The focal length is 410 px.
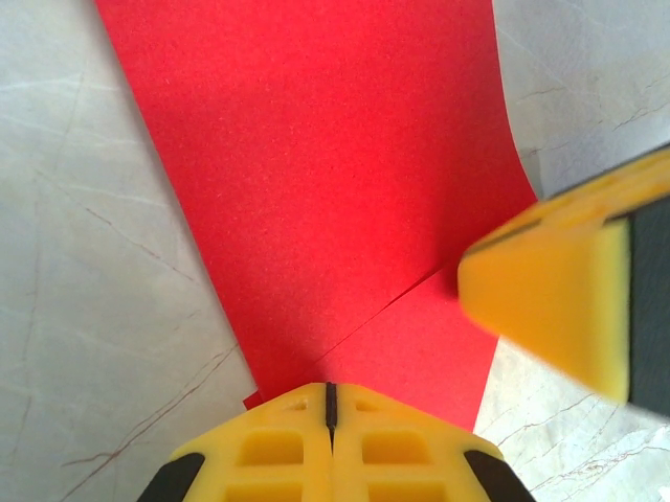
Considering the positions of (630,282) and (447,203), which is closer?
(630,282)

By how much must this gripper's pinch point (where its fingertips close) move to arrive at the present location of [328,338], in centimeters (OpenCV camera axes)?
(-0.1, -1.6, 0.1)

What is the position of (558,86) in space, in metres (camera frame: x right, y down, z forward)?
(0.073, -0.053, 0.130)

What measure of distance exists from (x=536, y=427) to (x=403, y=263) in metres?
0.083

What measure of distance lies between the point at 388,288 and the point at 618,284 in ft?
0.154

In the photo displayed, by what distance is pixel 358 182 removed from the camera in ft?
0.313

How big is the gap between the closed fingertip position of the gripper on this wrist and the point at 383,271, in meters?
0.034

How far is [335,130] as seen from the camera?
0.301 feet

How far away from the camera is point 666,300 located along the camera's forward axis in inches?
2.75

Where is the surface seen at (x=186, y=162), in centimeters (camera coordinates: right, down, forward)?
(-2.7, -1.7, 7.7)

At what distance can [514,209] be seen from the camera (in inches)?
4.84

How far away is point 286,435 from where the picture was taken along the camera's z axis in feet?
0.231

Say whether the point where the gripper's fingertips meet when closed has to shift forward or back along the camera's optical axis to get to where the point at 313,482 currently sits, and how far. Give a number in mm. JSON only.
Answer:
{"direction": "back", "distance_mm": 36}

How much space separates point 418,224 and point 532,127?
0.054 metres

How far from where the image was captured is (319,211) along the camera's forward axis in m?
0.091

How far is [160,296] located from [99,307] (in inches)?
0.40

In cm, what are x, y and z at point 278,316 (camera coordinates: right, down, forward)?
(-1.1, 1.4, 8.8)

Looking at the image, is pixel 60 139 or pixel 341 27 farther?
pixel 341 27

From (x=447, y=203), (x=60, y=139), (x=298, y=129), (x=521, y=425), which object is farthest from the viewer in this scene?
(x=521, y=425)

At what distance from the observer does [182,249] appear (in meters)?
0.078

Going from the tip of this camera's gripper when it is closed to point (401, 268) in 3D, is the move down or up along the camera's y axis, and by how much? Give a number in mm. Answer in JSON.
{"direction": "up", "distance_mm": 31}

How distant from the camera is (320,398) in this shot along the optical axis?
81 millimetres

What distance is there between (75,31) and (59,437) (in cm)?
6.9

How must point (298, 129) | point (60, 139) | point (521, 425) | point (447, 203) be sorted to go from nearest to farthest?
1. point (60, 139)
2. point (298, 129)
3. point (447, 203)
4. point (521, 425)

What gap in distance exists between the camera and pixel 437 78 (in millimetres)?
106

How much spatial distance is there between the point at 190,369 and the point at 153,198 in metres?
0.034
